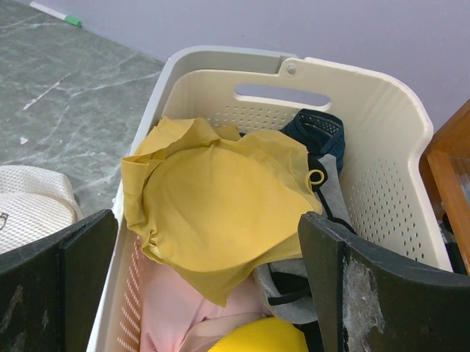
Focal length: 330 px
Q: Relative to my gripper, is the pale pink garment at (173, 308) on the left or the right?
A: left
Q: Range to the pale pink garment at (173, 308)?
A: about 10.0 in
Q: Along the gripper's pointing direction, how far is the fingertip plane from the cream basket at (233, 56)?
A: about 9.3 in
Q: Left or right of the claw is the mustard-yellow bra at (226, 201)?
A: right
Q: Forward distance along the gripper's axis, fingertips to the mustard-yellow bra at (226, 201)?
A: about 3.0 in
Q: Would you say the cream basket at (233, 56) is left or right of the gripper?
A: right
